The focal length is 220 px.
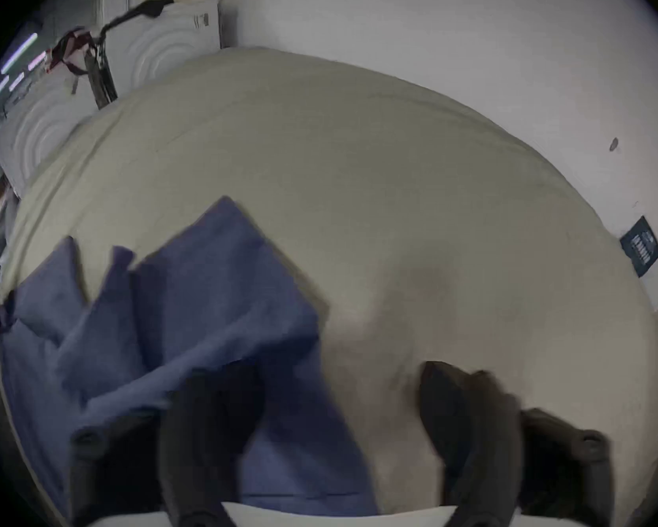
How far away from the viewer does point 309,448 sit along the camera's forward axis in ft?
0.279

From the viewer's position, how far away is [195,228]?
14.2 cm

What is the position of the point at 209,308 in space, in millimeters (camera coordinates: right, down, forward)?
(-69, 26, 117)

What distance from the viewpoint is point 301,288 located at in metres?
0.128

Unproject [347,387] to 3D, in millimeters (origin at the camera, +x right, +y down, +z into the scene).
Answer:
(8, 63, 103)

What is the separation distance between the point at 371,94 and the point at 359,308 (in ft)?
1.203

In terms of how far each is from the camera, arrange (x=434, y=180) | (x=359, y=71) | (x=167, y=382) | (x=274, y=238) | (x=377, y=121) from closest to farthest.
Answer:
(x=167, y=382)
(x=274, y=238)
(x=434, y=180)
(x=377, y=121)
(x=359, y=71)

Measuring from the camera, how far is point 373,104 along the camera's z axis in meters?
0.279

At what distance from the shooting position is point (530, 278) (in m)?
0.141

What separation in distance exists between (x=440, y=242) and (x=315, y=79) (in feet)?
1.318

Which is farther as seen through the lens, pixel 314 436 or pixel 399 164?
pixel 399 164

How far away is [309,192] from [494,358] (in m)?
0.176

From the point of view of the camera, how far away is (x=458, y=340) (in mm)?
115

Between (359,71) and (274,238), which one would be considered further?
(359,71)

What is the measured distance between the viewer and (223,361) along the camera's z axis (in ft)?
0.339

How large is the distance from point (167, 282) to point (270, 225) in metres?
0.080

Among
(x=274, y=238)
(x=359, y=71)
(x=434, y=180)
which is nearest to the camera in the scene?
(x=274, y=238)

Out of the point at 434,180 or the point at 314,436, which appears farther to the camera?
the point at 434,180

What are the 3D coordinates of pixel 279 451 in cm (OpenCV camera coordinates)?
(-2.6, 9.3, 8.5)

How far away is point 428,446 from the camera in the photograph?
8.5 centimetres

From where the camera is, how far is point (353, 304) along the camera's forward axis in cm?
12.5

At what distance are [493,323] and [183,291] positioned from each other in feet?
0.661

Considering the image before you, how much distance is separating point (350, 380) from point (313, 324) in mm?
35
